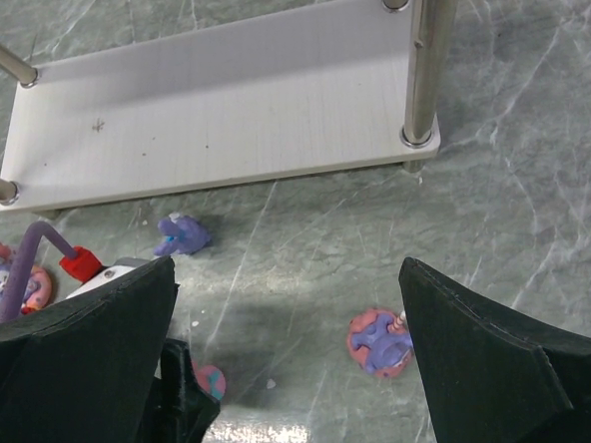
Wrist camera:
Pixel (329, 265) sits 42 cm from the camera.
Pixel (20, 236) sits 52 cm from the camera.
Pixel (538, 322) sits 8 cm from the camera.
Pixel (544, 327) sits 8 cm from the camera.
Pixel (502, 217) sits 39 cm from the camera.
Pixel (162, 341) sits 14 cm from the camera.
